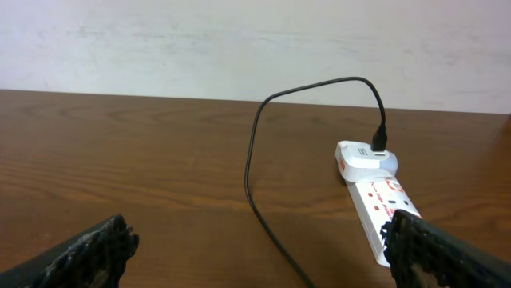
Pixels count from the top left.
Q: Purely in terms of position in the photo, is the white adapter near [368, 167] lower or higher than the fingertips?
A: higher
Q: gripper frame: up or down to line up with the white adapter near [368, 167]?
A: down
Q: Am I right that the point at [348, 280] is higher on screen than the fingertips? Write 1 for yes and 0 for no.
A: 0
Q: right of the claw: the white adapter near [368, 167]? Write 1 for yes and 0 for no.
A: 1
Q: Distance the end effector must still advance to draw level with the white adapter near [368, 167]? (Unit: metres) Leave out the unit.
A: 0.211
